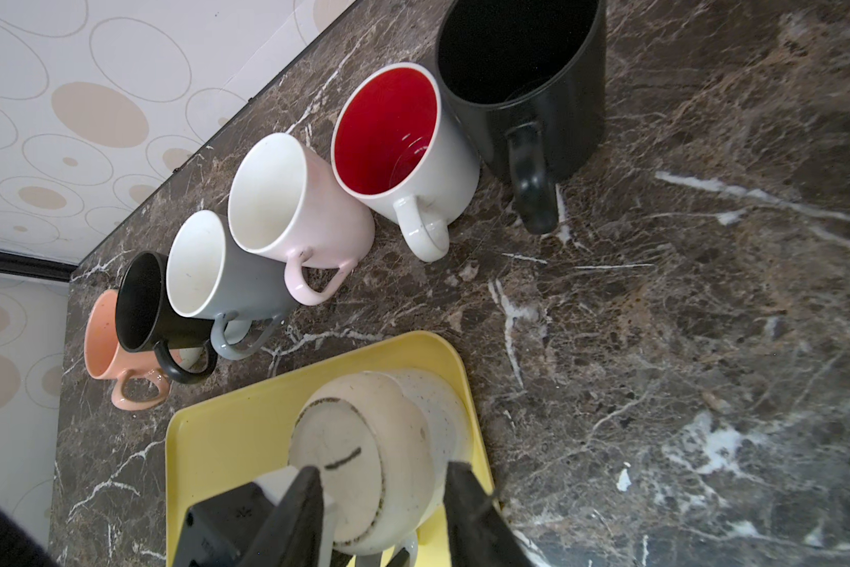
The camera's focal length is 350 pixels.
Operator: Would a ruler show the pink-handled mug at <297, 221> as wider than 14 centimeters? True or false?
Robot: False.
Operator: depth from camera for the orange mug at <113, 364>
Round it. Tell me briefly.
Robot: Roughly 35 centimeters from the viewpoint.
Operator: Range to the black mug at <523, 33>? Round it. Answer in a sentence.
Robot: Its depth is about 21 centimeters.
Operator: What's the depth to the pink-handled mug at <297, 221>? Round it. Tell me briefly.
Robot: Close to 22 centimeters.
